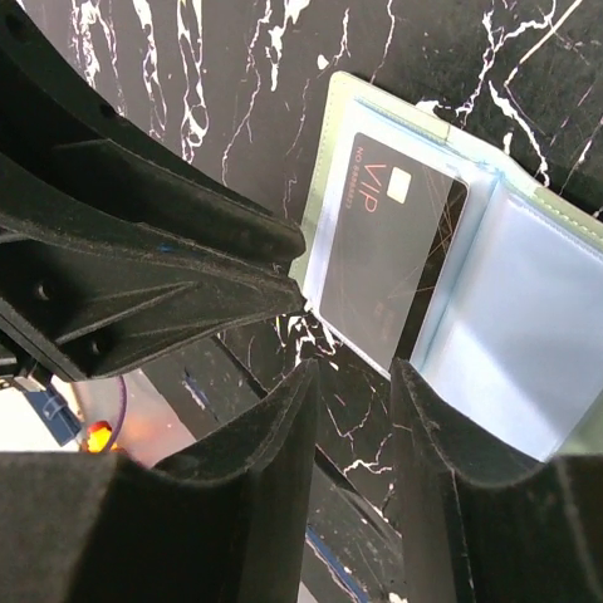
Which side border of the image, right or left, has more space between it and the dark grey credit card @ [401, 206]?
left
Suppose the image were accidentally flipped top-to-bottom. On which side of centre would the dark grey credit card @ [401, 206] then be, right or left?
right
